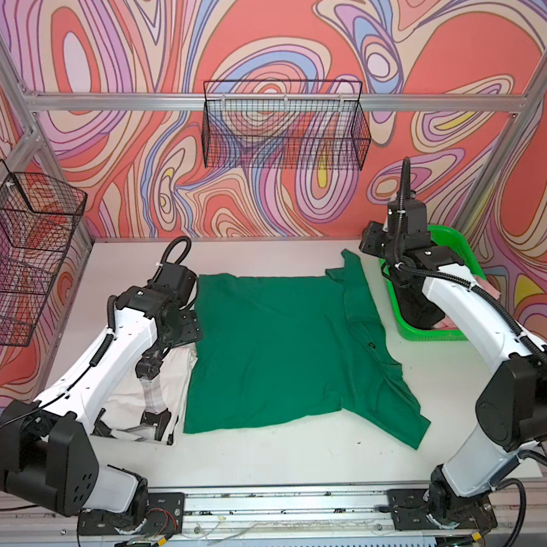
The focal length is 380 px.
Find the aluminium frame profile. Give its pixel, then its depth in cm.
(31, 122), 93.8 cm
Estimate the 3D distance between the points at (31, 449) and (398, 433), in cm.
71.2
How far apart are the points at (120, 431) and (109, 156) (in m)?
0.71
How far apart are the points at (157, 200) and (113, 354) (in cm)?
76.2
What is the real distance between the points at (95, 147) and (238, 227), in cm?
47.7
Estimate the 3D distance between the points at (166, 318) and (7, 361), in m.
0.53
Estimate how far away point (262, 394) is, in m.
0.90
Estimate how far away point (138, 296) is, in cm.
58.8
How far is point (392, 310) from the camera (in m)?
0.98
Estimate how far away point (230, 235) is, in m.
1.28
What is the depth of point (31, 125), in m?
0.94
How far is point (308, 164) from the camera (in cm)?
110.0
